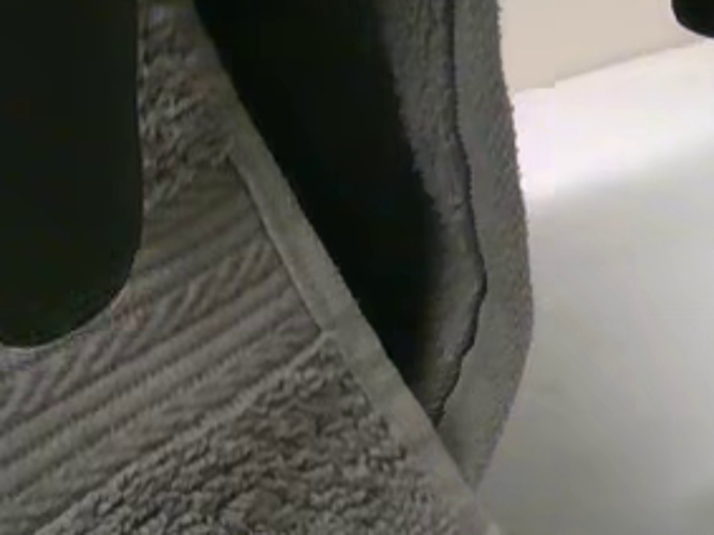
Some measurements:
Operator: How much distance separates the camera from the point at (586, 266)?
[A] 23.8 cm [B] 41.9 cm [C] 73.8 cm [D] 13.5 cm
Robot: B
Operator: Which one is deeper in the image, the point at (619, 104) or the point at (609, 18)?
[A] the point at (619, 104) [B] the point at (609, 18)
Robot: B
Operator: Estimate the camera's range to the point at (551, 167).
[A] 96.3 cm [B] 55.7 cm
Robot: B
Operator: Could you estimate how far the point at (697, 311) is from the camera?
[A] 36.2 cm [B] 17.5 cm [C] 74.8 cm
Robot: A
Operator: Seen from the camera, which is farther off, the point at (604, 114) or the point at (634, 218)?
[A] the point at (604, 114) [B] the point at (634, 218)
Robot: A
